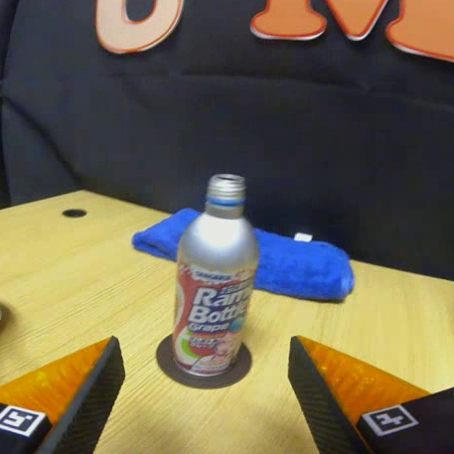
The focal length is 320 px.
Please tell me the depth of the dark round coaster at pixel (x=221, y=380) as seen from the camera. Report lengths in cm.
Roughly 23.4 cm from the viewpoint.
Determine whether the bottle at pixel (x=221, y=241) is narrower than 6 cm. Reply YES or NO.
YES
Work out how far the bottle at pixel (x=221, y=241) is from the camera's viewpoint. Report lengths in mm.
191 mm from the camera.
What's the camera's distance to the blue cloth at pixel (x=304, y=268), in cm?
Looks like 39.5 cm.
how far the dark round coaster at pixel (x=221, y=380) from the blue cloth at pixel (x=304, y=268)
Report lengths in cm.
That's roughly 21.3 cm.
